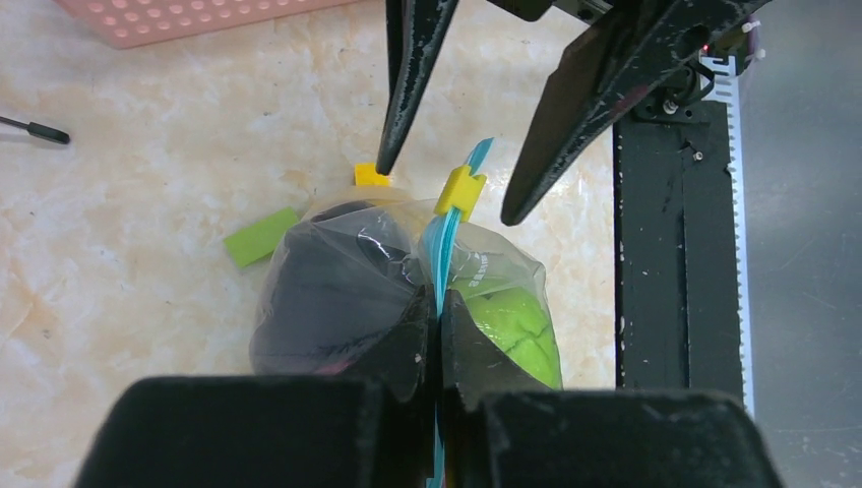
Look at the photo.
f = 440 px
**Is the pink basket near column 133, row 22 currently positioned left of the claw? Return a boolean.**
true

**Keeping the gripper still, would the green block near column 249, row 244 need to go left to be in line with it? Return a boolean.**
false

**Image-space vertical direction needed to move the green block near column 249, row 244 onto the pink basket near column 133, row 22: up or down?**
up

